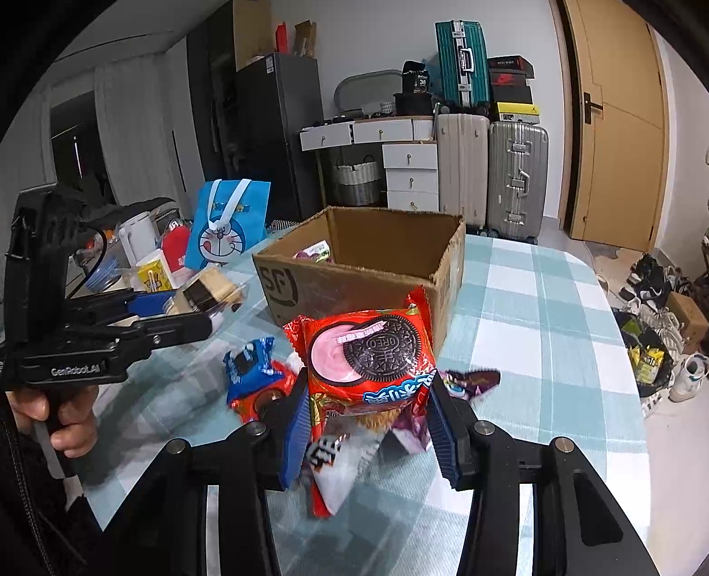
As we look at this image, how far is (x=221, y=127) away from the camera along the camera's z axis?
230.4 cm

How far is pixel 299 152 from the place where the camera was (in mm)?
2046

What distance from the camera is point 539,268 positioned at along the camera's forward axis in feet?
1.239

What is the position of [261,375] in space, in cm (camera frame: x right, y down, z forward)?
(-8.5, 7.8, 23.4)

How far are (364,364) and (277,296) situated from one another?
0.736 feet

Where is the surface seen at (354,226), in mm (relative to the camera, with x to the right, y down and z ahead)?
(0, -84, 375)

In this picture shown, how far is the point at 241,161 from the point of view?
7.681 feet

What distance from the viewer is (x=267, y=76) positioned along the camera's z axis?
167.8 centimetres

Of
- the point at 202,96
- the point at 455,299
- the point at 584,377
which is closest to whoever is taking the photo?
the point at 584,377

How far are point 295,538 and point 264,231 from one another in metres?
0.664

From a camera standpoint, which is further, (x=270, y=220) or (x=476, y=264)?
(x=270, y=220)

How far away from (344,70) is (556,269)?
2.448 meters

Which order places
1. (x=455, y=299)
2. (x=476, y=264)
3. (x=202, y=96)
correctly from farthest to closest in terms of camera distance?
(x=202, y=96)
(x=476, y=264)
(x=455, y=299)

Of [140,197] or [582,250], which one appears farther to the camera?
[140,197]

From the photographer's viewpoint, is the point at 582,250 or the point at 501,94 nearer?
the point at 501,94

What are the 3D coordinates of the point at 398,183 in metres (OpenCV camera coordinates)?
(0.289, -0.705, 1.775)

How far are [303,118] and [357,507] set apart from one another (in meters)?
2.469

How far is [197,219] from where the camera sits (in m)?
0.652

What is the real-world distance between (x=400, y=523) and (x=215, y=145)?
324.6cm

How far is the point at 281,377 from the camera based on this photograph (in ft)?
0.764

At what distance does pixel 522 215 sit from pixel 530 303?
1.444 m

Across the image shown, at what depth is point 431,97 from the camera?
145.1 cm

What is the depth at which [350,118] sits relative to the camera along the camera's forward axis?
1.786 meters
